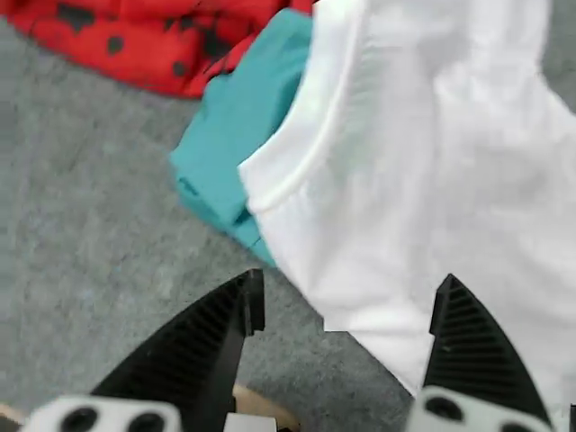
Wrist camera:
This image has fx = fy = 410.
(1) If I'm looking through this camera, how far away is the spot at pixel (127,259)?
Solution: It's about 10.4 in away.
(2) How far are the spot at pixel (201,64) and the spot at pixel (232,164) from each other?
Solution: Looks like 2.7 in.
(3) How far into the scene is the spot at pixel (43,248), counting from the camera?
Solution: 10.3 in or so.
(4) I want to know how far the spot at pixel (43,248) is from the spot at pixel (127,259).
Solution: Best guess: 2.1 in.
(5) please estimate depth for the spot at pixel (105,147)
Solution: I'd say 10.1 in.
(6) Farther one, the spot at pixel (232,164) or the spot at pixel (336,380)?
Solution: It would be the spot at pixel (336,380).
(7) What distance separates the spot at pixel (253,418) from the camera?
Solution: Roughly 10.3 in.
